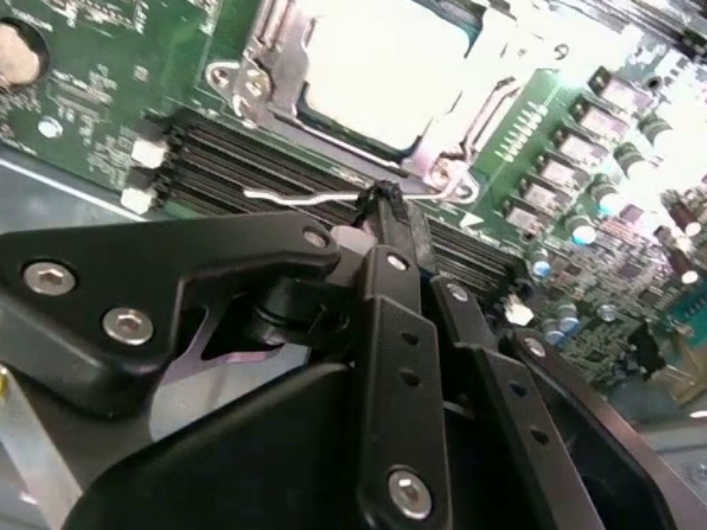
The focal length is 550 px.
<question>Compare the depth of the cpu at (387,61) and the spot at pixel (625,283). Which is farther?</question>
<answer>The spot at pixel (625,283).</answer>
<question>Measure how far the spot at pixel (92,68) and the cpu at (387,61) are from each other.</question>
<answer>~10.2 centimetres.</answer>
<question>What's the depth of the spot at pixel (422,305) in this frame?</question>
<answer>~12.6 centimetres.</answer>
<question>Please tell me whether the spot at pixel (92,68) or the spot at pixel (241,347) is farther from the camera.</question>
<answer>The spot at pixel (92,68).</answer>
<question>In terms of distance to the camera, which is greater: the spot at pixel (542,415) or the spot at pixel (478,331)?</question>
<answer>The spot at pixel (478,331).</answer>
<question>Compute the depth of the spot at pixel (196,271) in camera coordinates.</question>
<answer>~9.0 centimetres.</answer>
